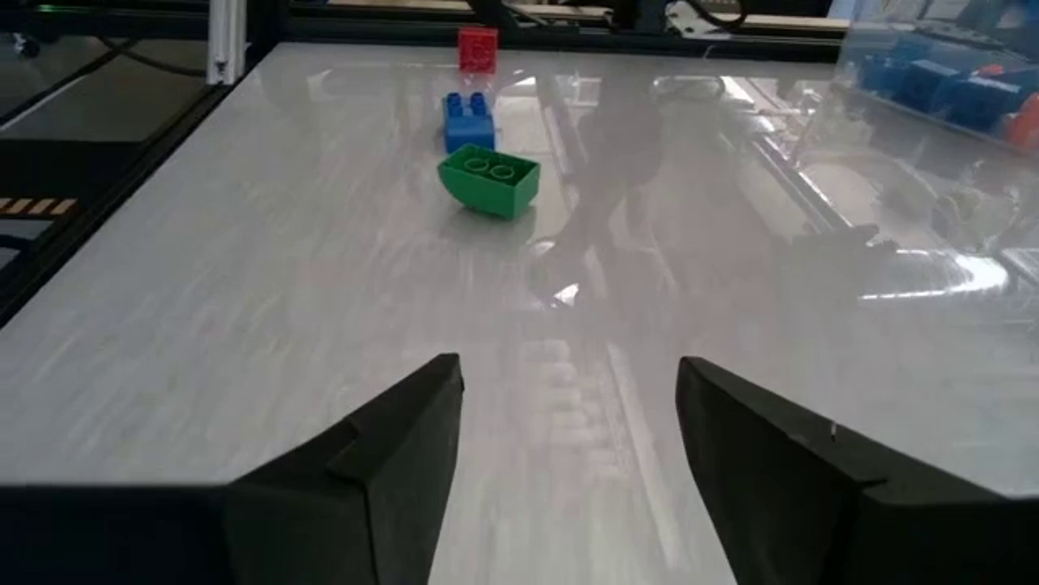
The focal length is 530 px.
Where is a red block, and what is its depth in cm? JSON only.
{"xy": [478, 39], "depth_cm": 44.6}
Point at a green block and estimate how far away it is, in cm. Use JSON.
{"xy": [489, 177], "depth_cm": 28.2}
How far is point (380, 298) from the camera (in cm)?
23.9
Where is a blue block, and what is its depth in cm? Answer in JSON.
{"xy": [466, 124], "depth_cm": 34.2}
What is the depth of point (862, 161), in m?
0.372
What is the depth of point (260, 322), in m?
0.224
